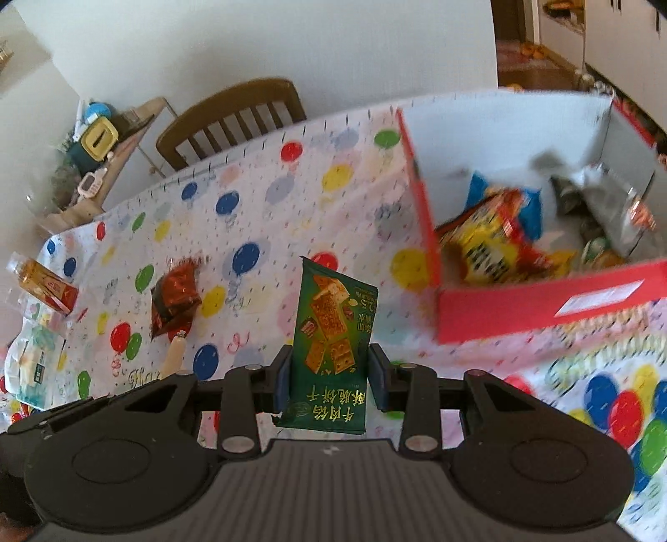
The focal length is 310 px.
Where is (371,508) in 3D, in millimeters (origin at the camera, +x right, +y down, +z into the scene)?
(7, 37, 40)

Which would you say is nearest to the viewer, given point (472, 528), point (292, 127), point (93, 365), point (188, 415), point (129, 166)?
point (472, 528)

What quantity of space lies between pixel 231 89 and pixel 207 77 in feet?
1.307

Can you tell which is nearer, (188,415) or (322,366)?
(188,415)

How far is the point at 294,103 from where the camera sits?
68.7cm

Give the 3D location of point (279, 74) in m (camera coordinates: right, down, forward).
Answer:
(-0.187, -0.743, 0.946)

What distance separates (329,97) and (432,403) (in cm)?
121.0

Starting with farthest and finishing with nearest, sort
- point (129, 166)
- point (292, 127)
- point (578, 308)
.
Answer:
point (129, 166), point (292, 127), point (578, 308)

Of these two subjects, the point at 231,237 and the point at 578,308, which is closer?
the point at 578,308

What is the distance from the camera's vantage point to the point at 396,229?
1.082 feet

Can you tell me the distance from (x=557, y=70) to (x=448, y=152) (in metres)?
2.504

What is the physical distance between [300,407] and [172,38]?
1.228 m

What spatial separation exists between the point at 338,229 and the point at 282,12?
919mm

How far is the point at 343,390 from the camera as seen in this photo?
0.126 metres

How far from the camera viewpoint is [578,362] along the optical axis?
197mm

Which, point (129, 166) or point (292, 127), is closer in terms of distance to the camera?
point (292, 127)

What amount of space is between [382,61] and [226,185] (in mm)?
843

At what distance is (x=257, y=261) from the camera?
0.371 m

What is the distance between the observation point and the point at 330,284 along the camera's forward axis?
13.8 cm

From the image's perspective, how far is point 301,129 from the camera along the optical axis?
1.624 feet

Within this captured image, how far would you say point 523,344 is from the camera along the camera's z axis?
22.6 cm

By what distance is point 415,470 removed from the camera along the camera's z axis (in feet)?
0.160

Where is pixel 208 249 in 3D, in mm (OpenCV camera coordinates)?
(-171, -41, 415)
